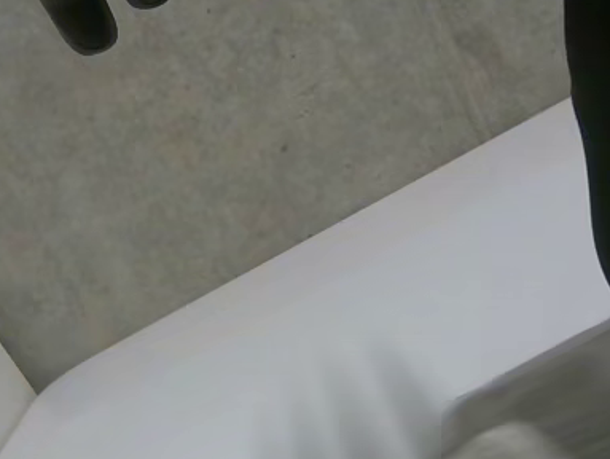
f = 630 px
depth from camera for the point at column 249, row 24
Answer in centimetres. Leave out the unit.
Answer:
64.0
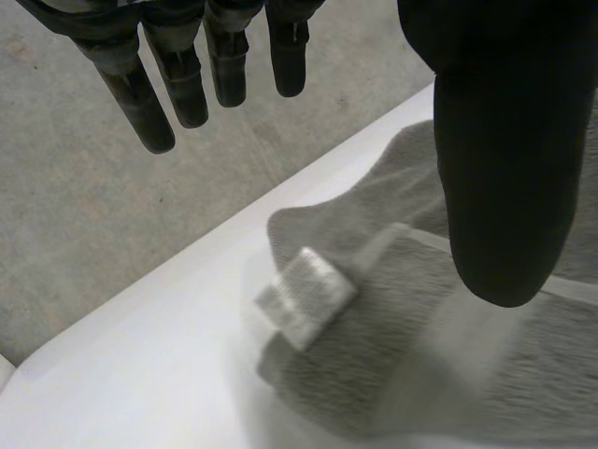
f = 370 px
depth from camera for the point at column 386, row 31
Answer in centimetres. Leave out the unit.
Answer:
79.2
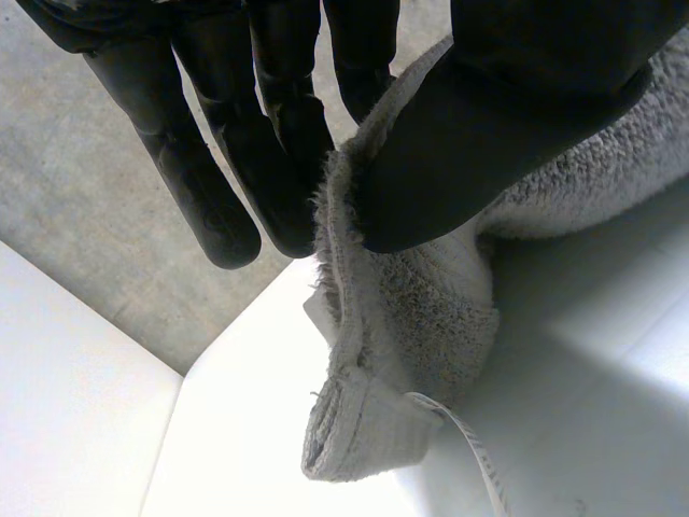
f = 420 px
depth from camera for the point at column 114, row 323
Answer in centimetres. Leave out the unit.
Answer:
64.2
